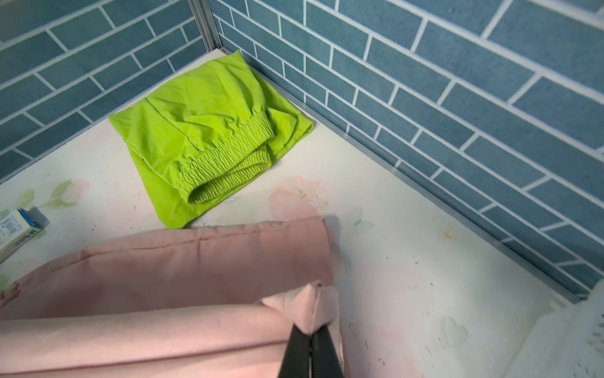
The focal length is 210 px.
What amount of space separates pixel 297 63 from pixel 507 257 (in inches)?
19.53

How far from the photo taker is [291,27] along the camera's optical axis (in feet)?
1.246

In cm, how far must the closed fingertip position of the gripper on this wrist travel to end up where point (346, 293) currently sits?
25.2

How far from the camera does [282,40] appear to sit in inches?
16.37

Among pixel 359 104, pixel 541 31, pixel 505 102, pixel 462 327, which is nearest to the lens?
pixel 541 31

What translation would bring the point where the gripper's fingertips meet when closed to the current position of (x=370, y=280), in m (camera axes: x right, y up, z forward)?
(0.100, -0.072, 0.236)

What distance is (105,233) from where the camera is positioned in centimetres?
35.4

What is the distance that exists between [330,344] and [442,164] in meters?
0.370

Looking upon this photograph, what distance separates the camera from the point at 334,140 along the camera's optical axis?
1.422 ft

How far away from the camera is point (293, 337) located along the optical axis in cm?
7.6

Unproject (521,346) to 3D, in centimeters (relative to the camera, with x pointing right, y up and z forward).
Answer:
(30.3, -19.9, 29.8)

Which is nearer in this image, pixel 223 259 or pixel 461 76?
pixel 461 76

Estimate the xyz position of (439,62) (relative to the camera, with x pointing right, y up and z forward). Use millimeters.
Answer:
(164, 154, 263)

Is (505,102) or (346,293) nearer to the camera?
(505,102)

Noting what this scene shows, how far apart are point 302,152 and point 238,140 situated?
0.121 metres

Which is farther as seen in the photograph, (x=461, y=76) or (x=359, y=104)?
(x=359, y=104)

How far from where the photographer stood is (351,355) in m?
0.290

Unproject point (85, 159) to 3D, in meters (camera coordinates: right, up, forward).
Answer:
(-0.427, 0.065, 0.411)

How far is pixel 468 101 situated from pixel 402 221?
7.40 inches

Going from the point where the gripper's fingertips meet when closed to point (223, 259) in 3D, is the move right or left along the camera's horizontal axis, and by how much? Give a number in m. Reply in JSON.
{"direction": "left", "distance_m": 0.130}

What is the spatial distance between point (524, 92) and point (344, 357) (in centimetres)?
36.0

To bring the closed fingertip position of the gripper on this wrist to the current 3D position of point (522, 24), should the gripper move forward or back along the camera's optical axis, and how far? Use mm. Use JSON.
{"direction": "forward", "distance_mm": 104}

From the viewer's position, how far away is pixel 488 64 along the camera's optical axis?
0.233 metres

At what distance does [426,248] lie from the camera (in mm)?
353

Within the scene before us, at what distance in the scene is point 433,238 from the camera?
1.180 feet

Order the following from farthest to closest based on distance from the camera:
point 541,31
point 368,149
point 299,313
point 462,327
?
point 368,149
point 462,327
point 541,31
point 299,313

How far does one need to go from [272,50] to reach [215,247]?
38.9 centimetres
